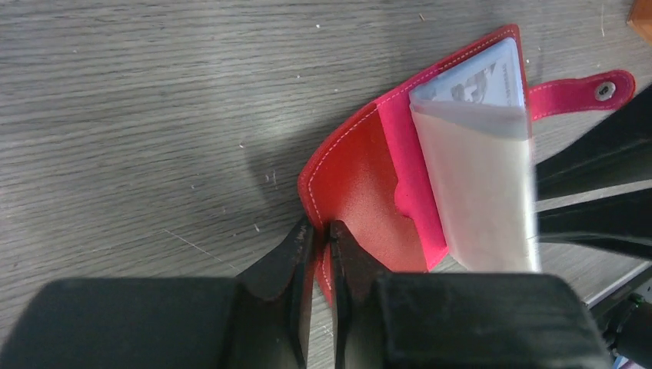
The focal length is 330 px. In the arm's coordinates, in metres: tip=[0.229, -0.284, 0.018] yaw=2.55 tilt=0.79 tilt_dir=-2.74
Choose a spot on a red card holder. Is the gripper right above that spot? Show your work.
Red card holder: at (363, 177)
Spot straight below the gripper: (315, 223)
Error right in the picture ≈ 0.019 m
Error up in the picture ≈ 0.021 m
Picture right, in the arm's axes = (cos(yaw), sin(yaw)) = (cos(2.55), sin(2.55)) = (-0.830, 0.558)
Picture up, in the arm's axes = (-sin(yaw), cos(yaw)) = (-0.558, -0.830)
Move = error right × picture right + error up × picture up = 0.019 × (-0.830, 0.558) + 0.021 × (-0.558, -0.830) = (-0.027, -0.007) m
Target = tip + move = (0.229, -0.284) + (-0.027, -0.007) = (0.202, -0.291) m
Length of the move = √((-0.027)² + (-0.007)²) = 0.028 m
Lined up (within 0.02 m)? 0.028 ≥ 0.02, so no
